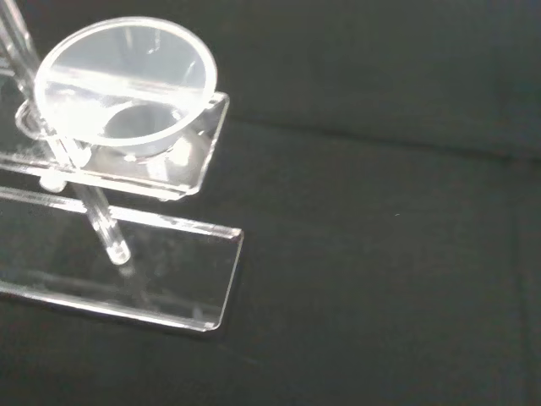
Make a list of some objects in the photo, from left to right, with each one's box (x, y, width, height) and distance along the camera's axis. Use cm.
- clear acrylic stand: [0, 0, 243, 332]; 30.4 cm
- clear plastic cup: [35, 17, 182, 139]; 30.7 cm

